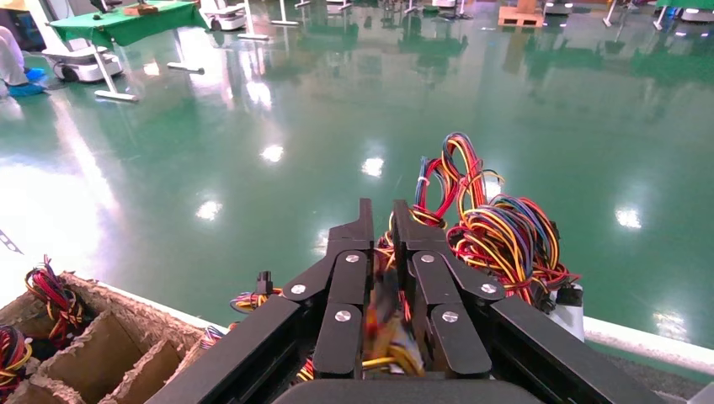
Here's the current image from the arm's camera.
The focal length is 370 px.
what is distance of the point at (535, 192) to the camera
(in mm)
2423 mm

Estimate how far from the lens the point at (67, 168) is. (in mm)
2557 mm

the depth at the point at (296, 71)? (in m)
4.089 m

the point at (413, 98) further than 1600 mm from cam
yes

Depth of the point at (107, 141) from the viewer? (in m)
2.862 m

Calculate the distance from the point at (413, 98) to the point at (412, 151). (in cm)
100.2 cm

